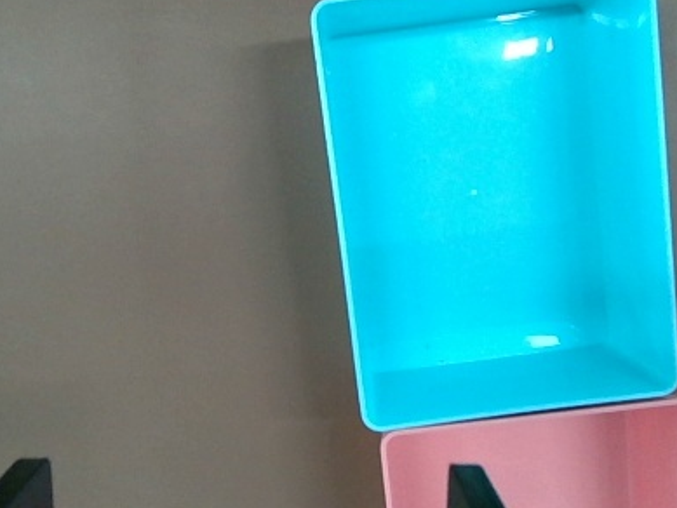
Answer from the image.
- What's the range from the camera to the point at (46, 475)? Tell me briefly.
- Maybe 145 mm.
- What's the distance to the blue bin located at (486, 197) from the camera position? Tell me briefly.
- Looks like 590 mm.
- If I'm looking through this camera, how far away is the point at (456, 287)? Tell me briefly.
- Roughly 600 mm from the viewpoint.
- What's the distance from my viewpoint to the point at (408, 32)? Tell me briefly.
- 566 mm or so.
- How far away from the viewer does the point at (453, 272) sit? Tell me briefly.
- About 598 mm from the camera.
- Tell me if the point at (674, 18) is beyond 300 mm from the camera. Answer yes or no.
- Yes.
